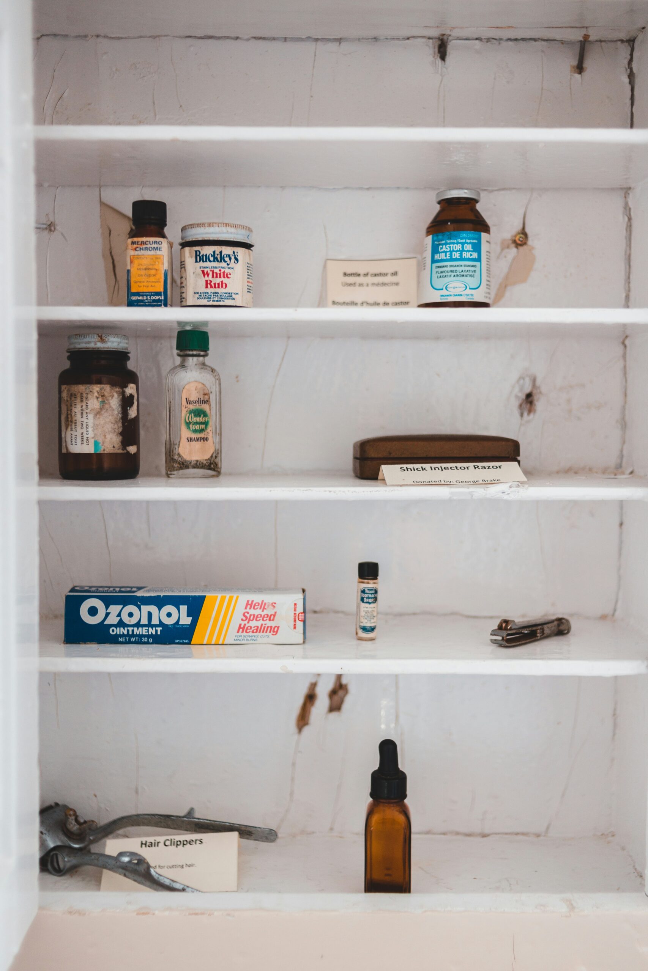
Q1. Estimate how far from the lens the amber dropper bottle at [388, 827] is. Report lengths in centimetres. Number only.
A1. 71.3

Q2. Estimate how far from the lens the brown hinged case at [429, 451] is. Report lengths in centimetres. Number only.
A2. 72.0

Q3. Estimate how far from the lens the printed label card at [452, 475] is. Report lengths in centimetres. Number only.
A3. 70.6

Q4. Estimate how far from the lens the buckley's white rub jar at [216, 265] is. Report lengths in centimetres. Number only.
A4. 69.2

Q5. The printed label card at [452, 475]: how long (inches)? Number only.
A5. 3.5

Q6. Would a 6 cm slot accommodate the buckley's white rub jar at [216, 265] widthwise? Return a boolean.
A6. True

